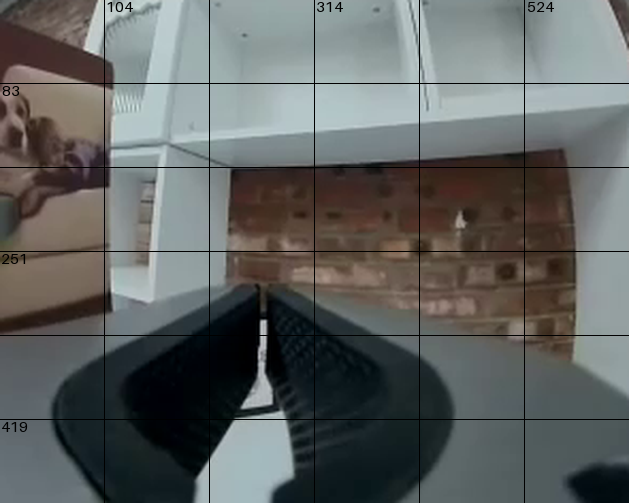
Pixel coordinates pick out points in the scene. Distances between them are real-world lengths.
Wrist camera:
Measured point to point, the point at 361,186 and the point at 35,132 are 0.622 m apart.
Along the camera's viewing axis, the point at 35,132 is 0.145 m out.
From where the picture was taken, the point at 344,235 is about 0.716 m away.
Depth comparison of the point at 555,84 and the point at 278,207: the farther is the point at 278,207.
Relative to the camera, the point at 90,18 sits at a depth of 0.927 m.
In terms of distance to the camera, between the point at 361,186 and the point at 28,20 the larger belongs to the point at 28,20.
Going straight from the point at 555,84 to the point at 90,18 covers 1.659 m.
